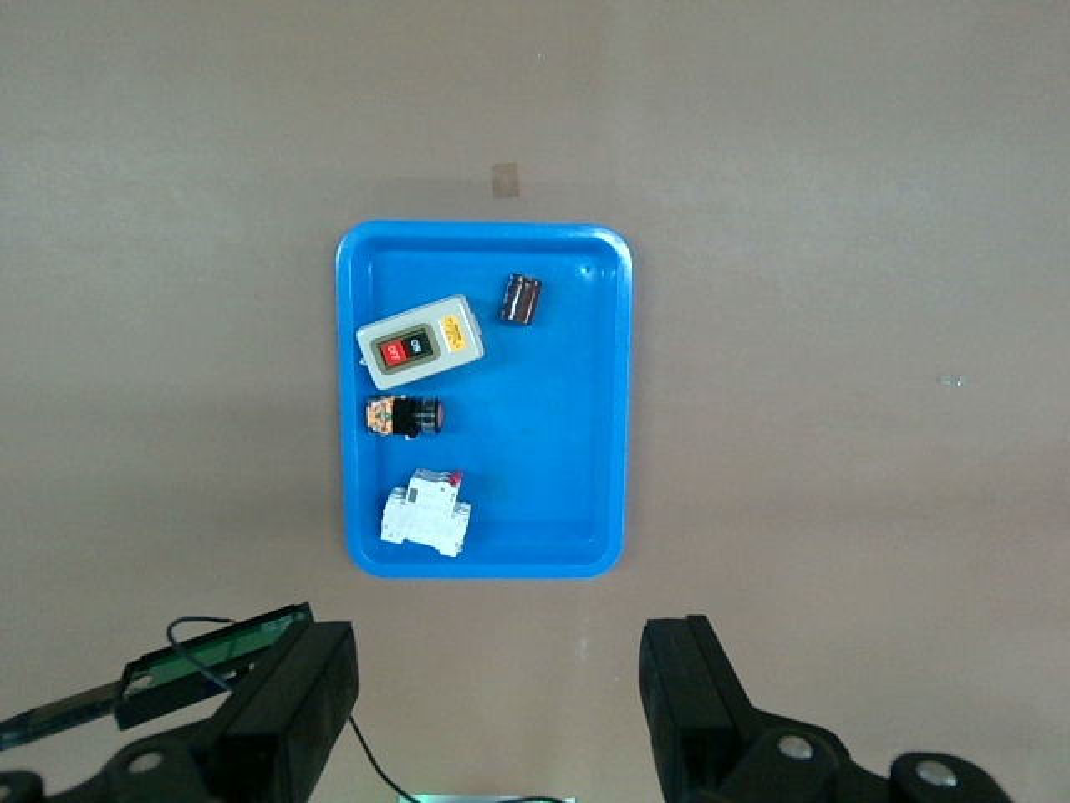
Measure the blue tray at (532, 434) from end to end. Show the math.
True size ≈ 32.8 cm
Opposite edges: (479, 576), (484, 223)
Size in the image = √((484 - 479)² + (576 - 223)²) = 353 px
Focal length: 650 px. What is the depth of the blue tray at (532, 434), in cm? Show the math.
Distance from the camera = focal length · true size / size in the image = 650 · 32.8 / 353 = 60.4 cm
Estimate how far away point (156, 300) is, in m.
0.597
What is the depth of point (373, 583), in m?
0.653
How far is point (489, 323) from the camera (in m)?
0.612
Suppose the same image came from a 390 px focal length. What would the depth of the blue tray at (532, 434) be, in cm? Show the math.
Distance from the camera = focal length · true size / size in the image = 390 · 32.8 / 353 = 36.2 cm
